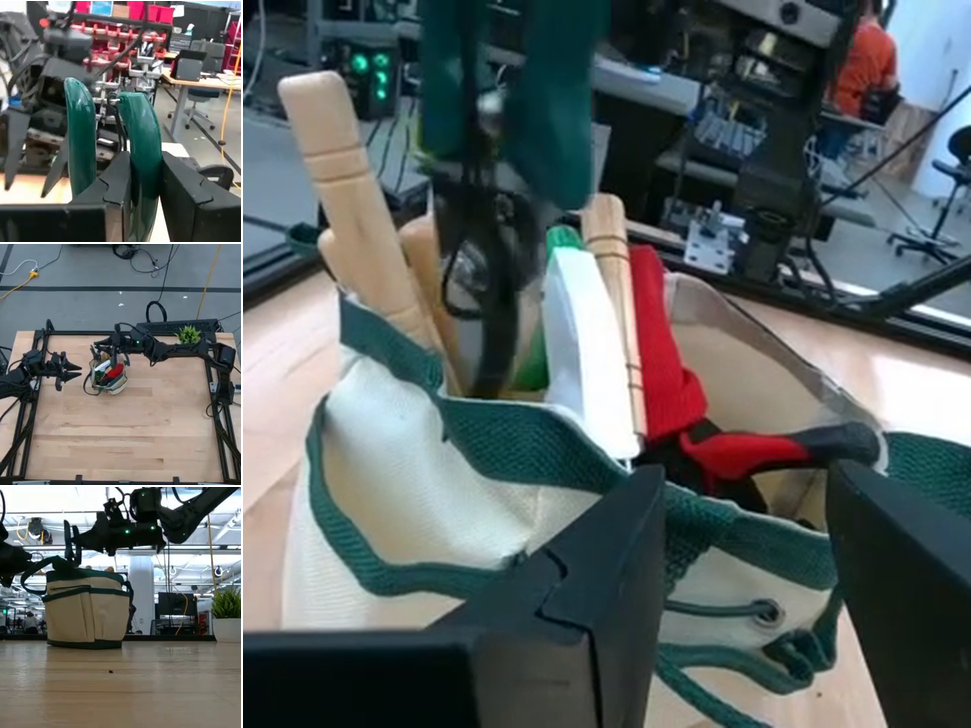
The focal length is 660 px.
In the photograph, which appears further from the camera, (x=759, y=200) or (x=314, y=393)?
(x=759, y=200)

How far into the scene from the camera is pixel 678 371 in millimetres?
257

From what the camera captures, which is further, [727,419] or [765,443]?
[727,419]

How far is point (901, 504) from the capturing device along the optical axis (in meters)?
0.08

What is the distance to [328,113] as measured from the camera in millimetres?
188

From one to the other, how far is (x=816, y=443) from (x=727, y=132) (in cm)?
102.3

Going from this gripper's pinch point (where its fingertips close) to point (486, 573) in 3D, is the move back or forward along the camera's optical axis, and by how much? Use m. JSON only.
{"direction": "forward", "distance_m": 0.063}

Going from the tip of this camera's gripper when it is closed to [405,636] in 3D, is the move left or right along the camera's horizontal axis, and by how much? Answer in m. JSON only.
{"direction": "left", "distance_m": 0.034}

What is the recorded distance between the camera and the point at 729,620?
0.594ft

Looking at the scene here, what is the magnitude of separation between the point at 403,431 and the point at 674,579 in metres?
0.09

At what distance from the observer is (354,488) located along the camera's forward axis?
195 millimetres

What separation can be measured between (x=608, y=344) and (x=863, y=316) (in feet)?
1.88

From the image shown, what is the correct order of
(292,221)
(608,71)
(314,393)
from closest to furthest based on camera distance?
1. (314,393)
2. (608,71)
3. (292,221)

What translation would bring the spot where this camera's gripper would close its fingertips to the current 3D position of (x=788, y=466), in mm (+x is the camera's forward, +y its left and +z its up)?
(98, -36, -13)

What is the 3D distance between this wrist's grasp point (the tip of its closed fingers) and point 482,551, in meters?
0.09

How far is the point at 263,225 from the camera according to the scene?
108.84 inches

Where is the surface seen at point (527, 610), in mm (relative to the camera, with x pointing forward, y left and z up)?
(62, 7, -23)

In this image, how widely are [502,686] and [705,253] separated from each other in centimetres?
73.5

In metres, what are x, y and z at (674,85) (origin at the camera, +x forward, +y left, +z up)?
(1.125, -0.119, 0.479)

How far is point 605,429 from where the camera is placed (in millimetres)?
186

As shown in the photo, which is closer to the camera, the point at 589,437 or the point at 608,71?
the point at 589,437

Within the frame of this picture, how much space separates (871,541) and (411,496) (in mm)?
136

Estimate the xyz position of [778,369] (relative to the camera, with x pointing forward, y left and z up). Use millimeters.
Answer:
(257, -69, -2)

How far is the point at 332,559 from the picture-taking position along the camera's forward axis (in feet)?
0.62

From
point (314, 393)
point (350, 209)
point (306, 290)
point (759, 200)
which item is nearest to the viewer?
point (350, 209)

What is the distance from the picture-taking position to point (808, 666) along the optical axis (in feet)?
0.61
